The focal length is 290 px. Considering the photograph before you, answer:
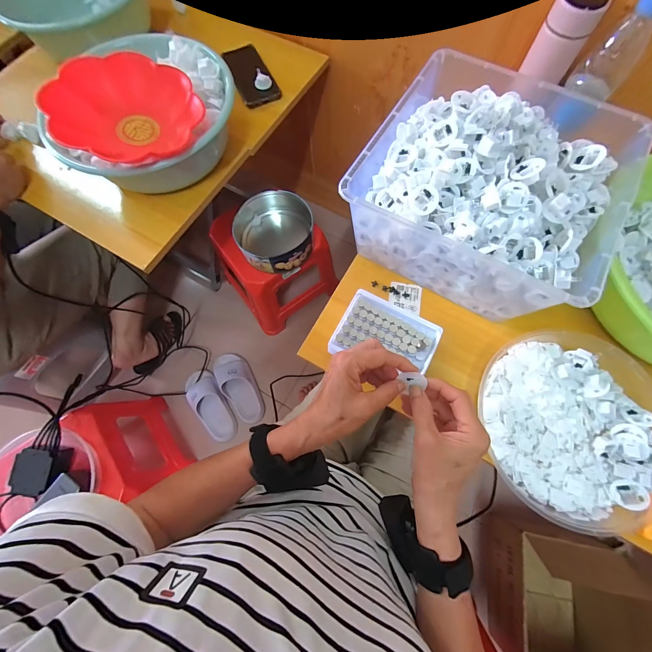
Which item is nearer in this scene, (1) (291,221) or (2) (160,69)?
(2) (160,69)

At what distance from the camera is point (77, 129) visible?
43.0cm

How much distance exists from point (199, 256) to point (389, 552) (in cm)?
109.8

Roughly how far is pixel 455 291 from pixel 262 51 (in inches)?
26.98

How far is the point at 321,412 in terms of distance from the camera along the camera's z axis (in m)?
0.28

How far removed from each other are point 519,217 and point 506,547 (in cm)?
76.5

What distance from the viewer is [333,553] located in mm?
252

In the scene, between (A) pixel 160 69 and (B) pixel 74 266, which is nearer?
(A) pixel 160 69

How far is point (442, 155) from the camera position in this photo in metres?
0.35

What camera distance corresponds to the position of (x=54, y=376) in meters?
1.00

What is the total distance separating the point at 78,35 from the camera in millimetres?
649

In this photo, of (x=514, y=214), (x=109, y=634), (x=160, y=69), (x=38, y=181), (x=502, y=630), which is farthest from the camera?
(x=502, y=630)

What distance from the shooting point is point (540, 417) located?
0.38m

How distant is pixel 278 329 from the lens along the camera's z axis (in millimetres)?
957

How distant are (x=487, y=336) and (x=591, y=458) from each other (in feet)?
0.62

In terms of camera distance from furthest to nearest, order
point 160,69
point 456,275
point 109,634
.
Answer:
point 160,69
point 456,275
point 109,634

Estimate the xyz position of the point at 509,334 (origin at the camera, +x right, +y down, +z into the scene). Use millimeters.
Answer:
(271, 12, 434)

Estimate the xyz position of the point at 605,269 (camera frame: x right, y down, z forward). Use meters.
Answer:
(0.288, -0.058, 0.302)

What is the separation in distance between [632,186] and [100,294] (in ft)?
3.34

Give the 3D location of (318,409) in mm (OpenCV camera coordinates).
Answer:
(-7, 79, 280)

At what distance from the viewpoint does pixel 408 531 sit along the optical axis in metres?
0.30

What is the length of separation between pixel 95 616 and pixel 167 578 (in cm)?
3.7

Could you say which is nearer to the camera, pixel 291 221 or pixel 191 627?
pixel 191 627
